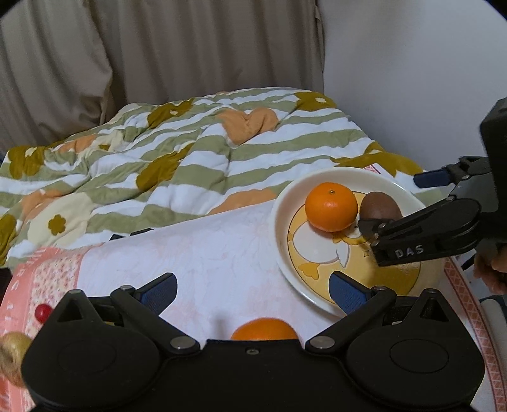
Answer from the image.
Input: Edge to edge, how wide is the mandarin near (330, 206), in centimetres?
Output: ~6.0 cm
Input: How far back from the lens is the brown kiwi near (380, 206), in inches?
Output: ~9.2 in
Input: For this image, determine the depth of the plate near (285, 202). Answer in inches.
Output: ~10.4 in
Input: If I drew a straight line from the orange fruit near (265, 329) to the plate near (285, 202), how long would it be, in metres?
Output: ~0.146 m
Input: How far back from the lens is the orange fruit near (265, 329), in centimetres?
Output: ~16.1 cm
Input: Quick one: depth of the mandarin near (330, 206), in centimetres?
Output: ~23.8 cm
